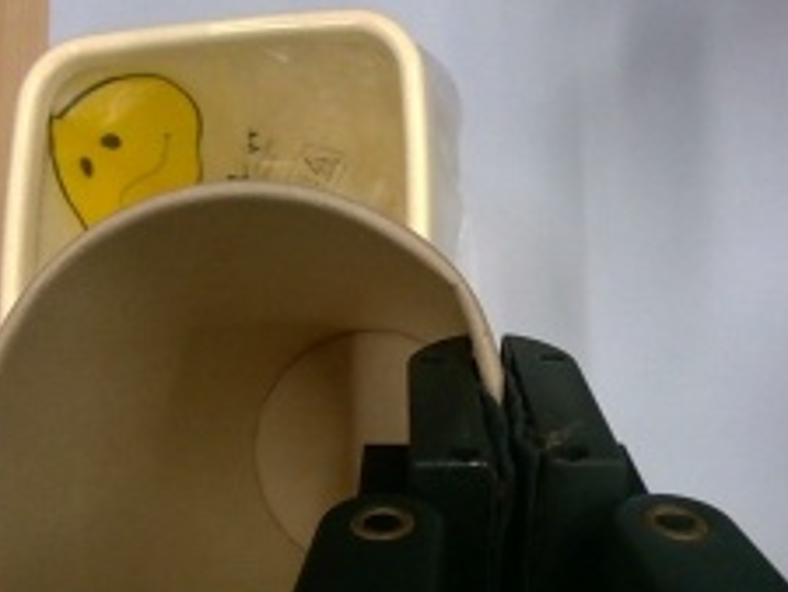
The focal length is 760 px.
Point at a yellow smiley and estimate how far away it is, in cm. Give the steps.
Location: (127, 131)
Edges: (58, 169), (197, 112)
Span in the image = √((197 − 58)² + (169 − 112)²) = 150 px
True span ≈ 6.2 cm
Distance from the camera = focal length × true span ÷ span in the image = 760 × 6.2 ÷ 150 = 31.4 cm
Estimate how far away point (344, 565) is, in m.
0.066
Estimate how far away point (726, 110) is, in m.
0.388
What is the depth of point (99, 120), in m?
0.308
